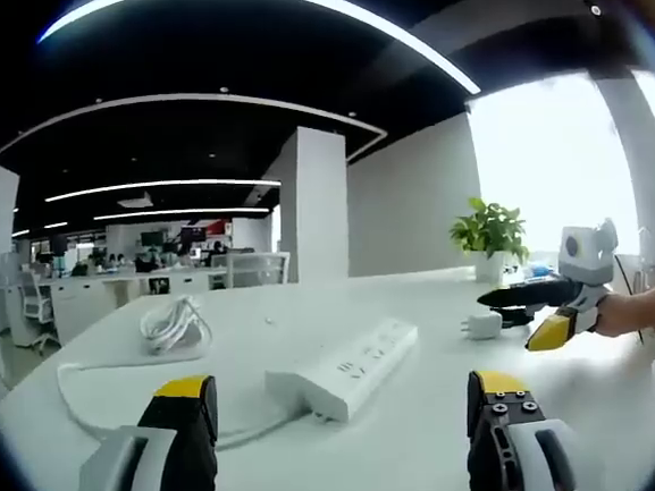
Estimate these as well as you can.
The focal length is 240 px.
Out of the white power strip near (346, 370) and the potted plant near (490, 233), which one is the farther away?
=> The potted plant
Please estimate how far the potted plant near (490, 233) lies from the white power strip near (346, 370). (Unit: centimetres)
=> About 90.4 centimetres
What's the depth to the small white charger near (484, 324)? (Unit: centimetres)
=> About 28.2 centimetres
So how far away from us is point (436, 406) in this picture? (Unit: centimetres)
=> About 15.3 centimetres
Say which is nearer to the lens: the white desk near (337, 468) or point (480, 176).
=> The white desk near (337, 468)
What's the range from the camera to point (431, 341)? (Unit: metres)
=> About 0.301 metres
